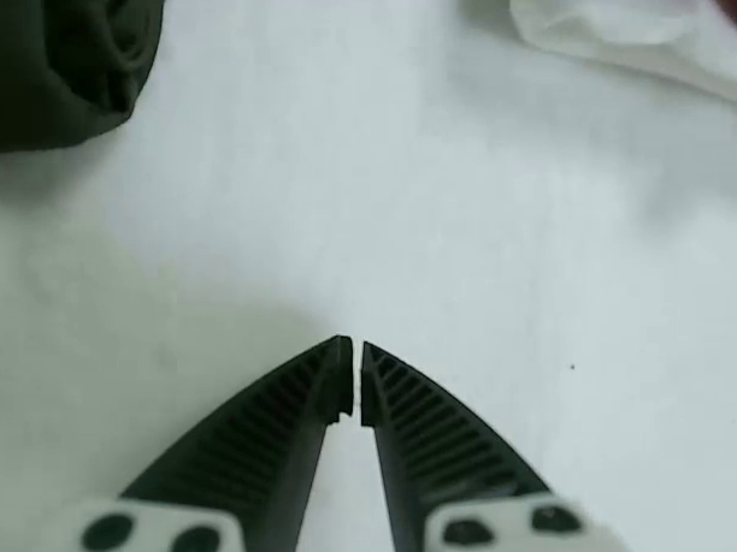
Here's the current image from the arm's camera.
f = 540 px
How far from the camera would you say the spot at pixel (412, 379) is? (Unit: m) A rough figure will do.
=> around 0.11 m
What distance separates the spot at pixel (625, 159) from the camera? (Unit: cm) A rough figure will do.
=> around 16 cm
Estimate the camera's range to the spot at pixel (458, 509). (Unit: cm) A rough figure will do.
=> around 8 cm
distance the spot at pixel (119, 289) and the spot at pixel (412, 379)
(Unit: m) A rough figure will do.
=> around 0.08 m
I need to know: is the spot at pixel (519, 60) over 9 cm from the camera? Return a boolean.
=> true
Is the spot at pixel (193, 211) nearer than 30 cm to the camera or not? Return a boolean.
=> true
